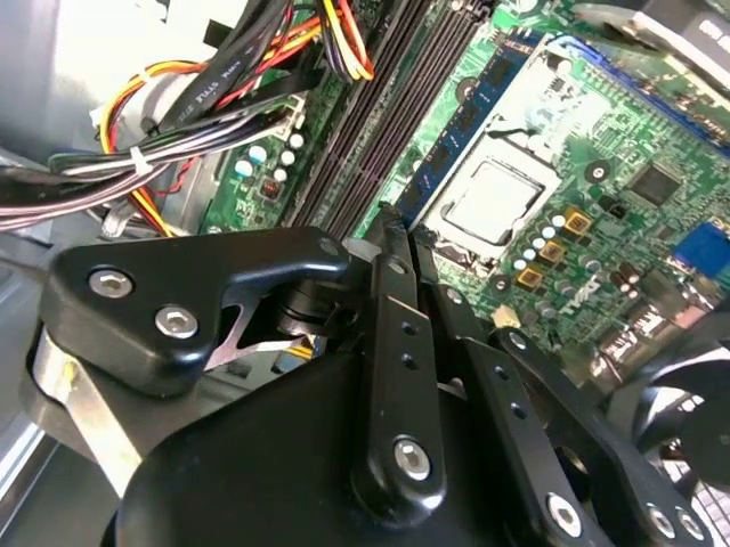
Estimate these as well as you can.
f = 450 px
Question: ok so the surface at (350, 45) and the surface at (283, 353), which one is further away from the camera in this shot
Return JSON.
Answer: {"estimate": "surface at (283, 353)"}

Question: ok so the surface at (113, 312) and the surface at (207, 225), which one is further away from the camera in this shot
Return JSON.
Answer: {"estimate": "surface at (207, 225)"}

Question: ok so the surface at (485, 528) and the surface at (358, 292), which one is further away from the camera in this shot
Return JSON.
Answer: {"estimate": "surface at (358, 292)"}

